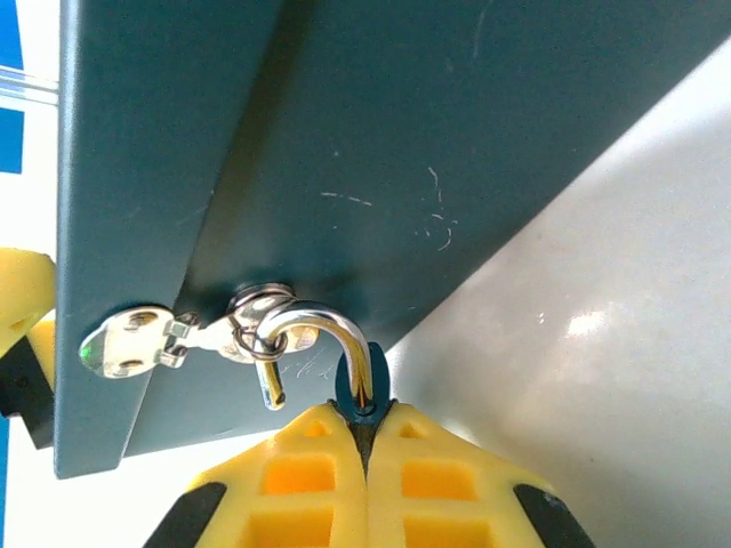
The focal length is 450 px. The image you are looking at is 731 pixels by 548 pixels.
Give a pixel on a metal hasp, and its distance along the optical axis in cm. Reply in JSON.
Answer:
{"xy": [123, 343], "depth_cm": 8.1}

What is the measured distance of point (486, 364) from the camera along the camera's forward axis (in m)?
0.09

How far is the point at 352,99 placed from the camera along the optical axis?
2.15 inches

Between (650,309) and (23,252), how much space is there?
150 mm

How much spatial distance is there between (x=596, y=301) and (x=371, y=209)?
0.133ft

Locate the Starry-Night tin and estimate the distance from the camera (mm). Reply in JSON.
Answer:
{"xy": [400, 148], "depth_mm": 63}

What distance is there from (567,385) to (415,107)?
55 mm

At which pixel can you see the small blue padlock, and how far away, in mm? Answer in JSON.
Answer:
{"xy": [368, 386], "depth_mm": 87}

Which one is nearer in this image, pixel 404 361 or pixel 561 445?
pixel 561 445

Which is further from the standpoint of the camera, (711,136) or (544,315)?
(544,315)

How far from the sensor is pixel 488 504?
59 millimetres

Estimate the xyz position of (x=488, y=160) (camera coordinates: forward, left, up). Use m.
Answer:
(0.070, -0.019, 0.018)

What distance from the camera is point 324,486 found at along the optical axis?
0.07 metres

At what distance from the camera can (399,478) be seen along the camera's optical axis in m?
0.07

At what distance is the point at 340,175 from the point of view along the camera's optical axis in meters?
0.07

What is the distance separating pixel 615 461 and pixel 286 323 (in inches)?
2.31

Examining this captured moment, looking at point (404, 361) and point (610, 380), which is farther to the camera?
point (404, 361)

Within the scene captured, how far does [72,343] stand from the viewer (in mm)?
79

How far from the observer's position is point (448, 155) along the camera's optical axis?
0.07 meters

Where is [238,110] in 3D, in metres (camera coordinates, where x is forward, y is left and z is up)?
(0.052, 0.015, 0.019)
